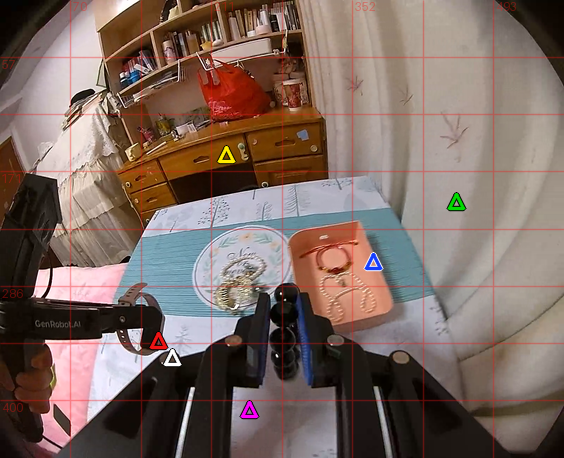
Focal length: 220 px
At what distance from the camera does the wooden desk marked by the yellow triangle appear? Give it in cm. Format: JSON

{"estimate_cm": 94.8}

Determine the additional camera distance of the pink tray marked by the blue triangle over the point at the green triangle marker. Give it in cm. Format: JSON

{"estimate_cm": 10.7}

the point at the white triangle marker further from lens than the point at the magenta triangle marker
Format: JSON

{"estimate": false}

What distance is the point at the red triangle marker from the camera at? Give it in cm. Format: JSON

{"estimate_cm": 14.8}

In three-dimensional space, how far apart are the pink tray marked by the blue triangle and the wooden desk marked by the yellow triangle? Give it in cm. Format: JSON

{"estimate_cm": 88.0}

